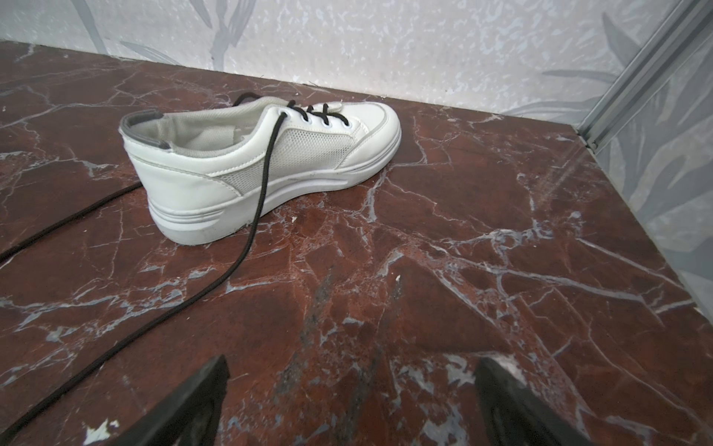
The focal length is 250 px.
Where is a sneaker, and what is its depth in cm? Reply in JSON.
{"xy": [197, 154], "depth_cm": 16.1}
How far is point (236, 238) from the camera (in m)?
0.212
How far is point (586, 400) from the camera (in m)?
0.159
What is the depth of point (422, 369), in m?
0.163
